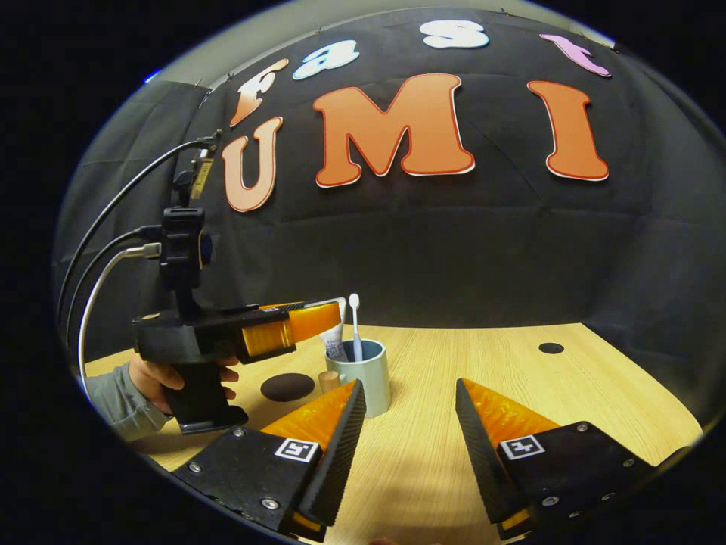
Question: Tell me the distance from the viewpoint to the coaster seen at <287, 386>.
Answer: Close to 311mm.

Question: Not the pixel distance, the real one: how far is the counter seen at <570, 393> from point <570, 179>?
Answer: 418mm or so.

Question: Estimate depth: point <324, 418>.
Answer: The camera is 95mm from point <324, 418>.

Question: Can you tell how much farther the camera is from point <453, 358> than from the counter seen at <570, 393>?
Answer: Just about 185mm.

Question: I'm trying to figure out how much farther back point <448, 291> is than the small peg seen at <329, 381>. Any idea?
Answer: Point <448, 291> sits 278mm further back.

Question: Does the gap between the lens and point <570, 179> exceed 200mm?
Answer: yes

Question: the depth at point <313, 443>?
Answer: Approximately 69mm.

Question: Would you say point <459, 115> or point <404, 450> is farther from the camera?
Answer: Point <459, 115> is deeper.

